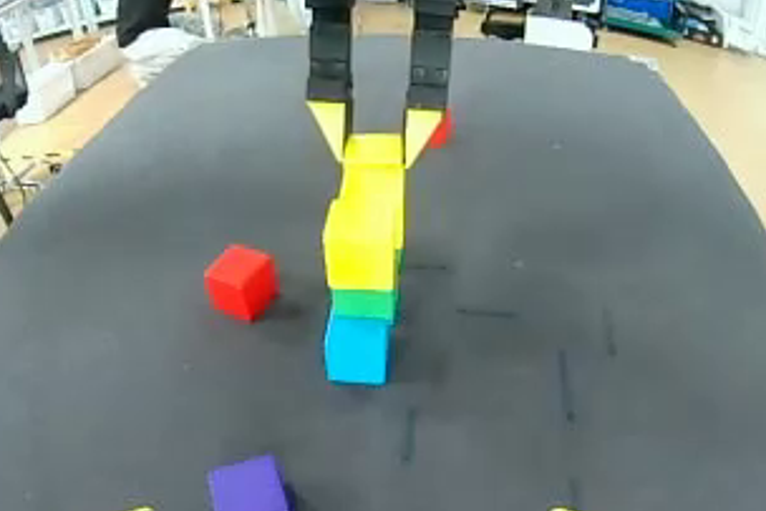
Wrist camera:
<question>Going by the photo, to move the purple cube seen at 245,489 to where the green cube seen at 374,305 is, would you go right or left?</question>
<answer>Right</answer>
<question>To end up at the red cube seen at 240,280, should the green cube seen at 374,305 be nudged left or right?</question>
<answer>Left</answer>
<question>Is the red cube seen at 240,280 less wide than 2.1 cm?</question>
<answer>No</answer>
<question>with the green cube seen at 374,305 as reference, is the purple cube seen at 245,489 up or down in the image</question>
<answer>Down</answer>
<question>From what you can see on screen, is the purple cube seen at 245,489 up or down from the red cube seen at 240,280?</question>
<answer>Down</answer>
